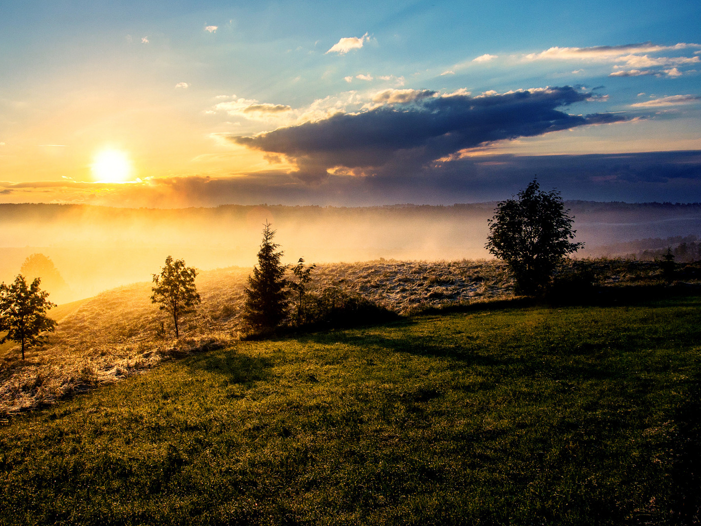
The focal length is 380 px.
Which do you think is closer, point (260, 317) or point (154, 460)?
point (154, 460)

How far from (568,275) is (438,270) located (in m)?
17.9

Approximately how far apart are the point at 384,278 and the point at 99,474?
128ft

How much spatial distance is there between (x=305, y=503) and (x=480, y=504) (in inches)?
147

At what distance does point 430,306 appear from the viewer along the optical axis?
107 feet

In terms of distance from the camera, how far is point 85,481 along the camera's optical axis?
9.31 m

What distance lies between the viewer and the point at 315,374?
1682 cm

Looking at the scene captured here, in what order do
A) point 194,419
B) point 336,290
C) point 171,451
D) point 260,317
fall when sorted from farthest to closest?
1. point 336,290
2. point 260,317
3. point 194,419
4. point 171,451

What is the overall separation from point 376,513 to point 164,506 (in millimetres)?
4739

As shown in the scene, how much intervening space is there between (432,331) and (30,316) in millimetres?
32128

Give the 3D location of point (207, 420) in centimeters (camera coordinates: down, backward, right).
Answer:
(536, -1265, -487)

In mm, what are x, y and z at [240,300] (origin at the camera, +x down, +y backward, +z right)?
(4492, -43931, -13003)

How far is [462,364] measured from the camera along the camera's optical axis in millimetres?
16865

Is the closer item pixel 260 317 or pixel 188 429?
pixel 188 429

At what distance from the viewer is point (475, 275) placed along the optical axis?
143 feet

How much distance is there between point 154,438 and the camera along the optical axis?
11.5m

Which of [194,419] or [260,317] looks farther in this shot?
[260,317]

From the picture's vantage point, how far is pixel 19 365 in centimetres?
2660

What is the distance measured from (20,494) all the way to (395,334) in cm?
1850

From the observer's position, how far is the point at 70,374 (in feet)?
59.4

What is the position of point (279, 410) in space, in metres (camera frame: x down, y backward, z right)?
(5.15, -13.08, -2.50)

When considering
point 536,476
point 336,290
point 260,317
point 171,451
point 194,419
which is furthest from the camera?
point 336,290

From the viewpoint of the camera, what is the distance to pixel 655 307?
24527 mm
